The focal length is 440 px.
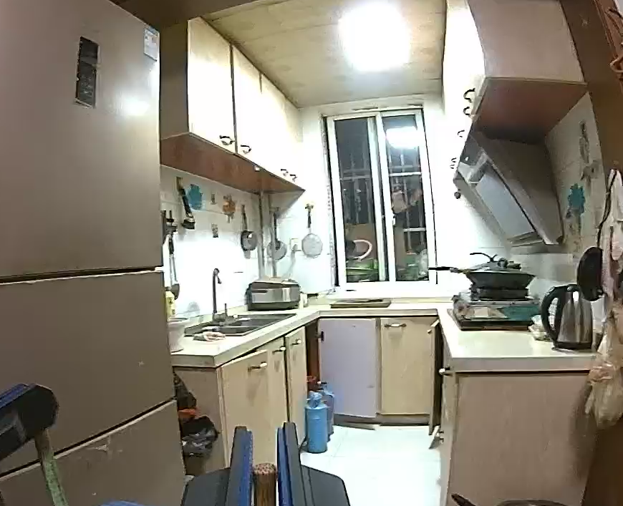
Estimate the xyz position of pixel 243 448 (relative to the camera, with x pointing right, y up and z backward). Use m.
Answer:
(-0.017, -0.050, -0.104)

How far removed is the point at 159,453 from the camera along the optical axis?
979 mm

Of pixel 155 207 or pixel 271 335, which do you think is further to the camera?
pixel 271 335

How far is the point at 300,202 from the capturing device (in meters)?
3.373

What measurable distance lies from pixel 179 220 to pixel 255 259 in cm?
101.9

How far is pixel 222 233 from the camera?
2.813 metres

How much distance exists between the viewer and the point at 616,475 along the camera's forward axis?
95.8 cm

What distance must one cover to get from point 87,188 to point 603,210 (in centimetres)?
150.7

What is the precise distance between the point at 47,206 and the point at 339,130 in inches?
114.66

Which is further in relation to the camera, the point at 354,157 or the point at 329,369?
the point at 354,157

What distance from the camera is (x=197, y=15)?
4.889 ft

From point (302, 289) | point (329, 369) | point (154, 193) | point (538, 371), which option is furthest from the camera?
point (302, 289)

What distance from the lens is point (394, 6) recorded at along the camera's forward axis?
1.923m

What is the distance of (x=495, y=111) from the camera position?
1.569 m

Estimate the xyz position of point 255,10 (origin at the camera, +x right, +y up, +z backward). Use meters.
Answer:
(-0.234, 1.193, -1.908)

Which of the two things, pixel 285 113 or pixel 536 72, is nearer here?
pixel 536 72

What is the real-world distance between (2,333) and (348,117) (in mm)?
3130

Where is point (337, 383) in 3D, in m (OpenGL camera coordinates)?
(0.181, -0.850, -2.820)

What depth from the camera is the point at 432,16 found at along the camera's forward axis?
2001 millimetres

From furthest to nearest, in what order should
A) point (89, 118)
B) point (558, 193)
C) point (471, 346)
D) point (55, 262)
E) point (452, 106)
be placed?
point (452, 106) > point (558, 193) > point (471, 346) > point (89, 118) > point (55, 262)

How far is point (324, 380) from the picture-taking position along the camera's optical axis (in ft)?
9.319

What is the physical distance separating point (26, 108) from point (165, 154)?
1317 millimetres

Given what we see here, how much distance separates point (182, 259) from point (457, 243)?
6.368 feet
